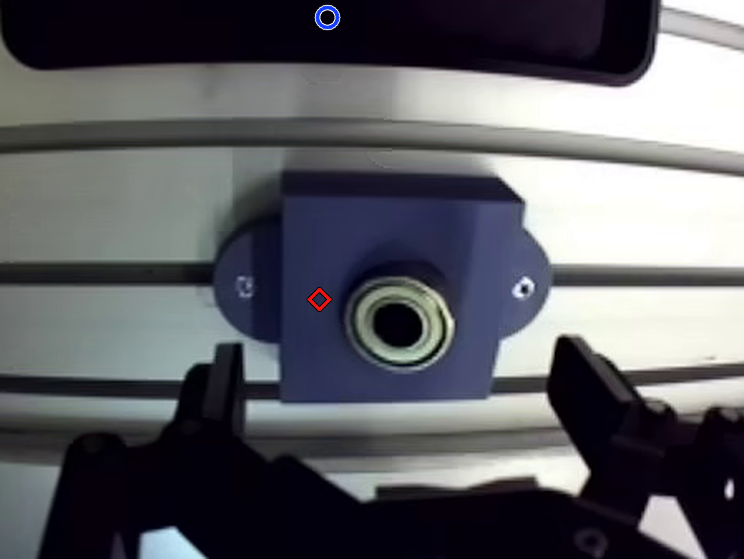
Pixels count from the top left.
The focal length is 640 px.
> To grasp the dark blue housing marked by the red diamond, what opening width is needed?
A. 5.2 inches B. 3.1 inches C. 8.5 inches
B
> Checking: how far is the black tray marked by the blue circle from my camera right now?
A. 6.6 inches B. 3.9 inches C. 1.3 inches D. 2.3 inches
A
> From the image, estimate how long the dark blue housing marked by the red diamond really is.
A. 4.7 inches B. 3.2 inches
A
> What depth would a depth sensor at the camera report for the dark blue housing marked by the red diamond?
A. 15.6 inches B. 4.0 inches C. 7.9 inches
C
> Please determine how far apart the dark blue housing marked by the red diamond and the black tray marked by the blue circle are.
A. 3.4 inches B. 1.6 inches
A
